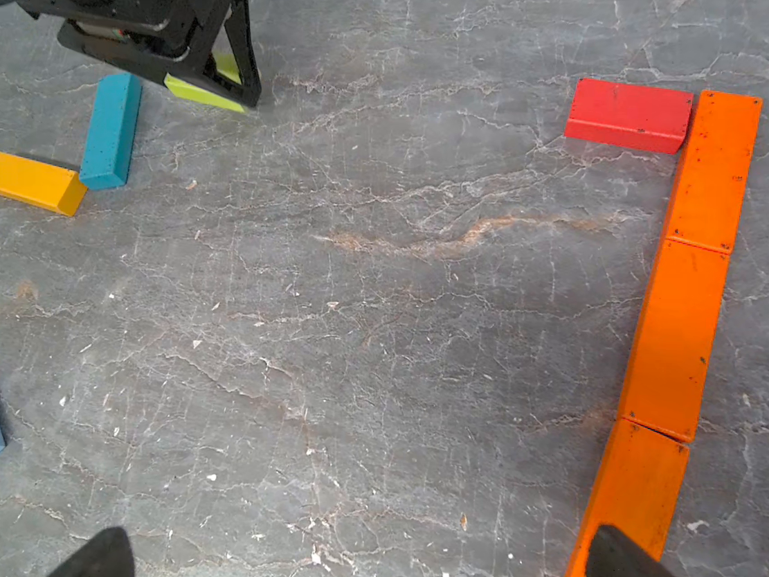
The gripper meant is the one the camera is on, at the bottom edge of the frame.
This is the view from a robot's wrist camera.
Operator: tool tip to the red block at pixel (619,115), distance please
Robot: About 10.5 in from the red block at pixel (619,115).
